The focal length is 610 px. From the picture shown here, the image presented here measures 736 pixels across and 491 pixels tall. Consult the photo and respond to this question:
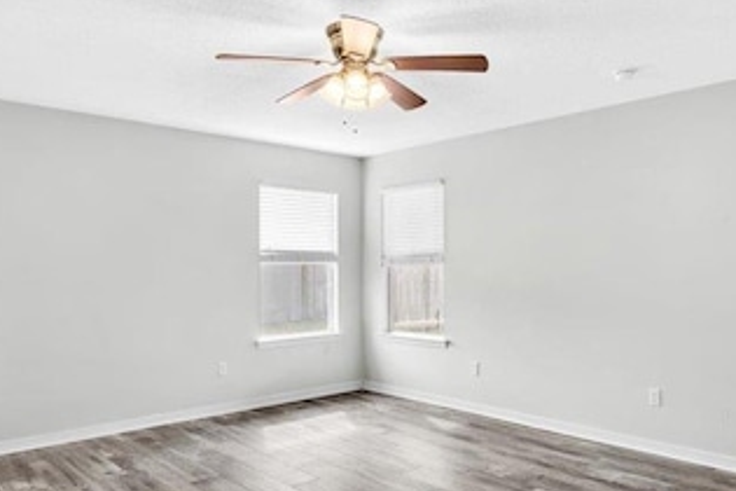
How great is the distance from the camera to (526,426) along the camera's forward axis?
498cm

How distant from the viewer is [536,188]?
5.06 meters

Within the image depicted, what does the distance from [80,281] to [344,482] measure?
107 inches

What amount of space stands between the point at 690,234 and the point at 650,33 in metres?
1.59

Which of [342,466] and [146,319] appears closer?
[342,466]

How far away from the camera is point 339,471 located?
4.02 m

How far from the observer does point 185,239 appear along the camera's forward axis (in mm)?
5589

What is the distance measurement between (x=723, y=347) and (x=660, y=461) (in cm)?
91

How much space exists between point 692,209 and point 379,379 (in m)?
3.71

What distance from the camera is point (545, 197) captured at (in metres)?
4.98

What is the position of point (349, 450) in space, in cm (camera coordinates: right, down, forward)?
(-11, 153, 448)

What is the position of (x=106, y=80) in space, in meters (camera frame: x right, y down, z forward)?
(-1.66, -1.05, 4.21)

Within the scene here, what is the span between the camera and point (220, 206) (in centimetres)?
579

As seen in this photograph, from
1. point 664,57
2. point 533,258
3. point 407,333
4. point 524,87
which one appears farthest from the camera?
point 407,333

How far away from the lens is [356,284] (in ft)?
22.1

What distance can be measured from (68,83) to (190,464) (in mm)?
2676

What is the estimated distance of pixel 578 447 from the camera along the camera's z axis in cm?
434

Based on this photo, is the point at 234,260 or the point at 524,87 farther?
the point at 234,260

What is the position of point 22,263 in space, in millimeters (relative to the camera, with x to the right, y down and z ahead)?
(-2528, 151, 4830)

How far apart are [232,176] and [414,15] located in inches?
130

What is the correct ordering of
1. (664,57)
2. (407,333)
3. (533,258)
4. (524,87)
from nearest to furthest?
(664,57)
(524,87)
(533,258)
(407,333)

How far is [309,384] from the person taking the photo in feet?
20.7

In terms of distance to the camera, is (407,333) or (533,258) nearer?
(533,258)
